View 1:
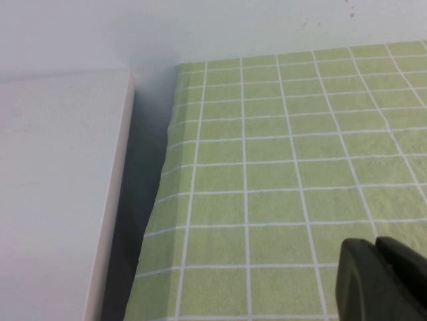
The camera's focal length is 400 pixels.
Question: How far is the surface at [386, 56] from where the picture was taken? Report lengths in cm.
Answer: 54.7

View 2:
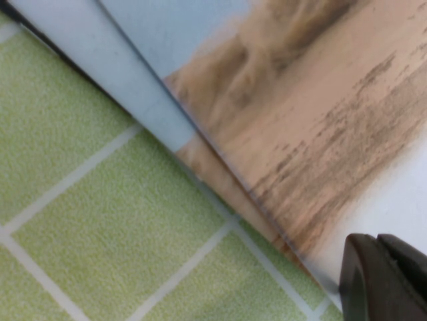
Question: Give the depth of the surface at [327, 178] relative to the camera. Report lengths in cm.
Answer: 12.4

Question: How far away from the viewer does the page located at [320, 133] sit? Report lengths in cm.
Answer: 12.5

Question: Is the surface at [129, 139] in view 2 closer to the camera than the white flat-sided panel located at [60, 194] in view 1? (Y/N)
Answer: Y

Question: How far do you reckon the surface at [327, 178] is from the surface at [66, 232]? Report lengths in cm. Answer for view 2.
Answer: 7.7

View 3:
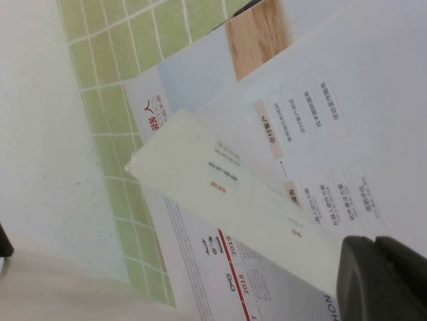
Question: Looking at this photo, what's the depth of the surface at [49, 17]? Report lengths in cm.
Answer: 43.2

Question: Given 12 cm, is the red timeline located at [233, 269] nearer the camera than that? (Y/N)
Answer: N

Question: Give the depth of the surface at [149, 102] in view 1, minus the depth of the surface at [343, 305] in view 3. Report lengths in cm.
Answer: 52.2

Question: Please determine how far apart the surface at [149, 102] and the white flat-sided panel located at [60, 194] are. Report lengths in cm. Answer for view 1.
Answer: 27.5

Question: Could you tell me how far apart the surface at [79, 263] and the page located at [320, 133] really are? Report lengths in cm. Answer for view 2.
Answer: 7.9

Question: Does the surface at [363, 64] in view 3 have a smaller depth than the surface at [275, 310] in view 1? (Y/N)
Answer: Y

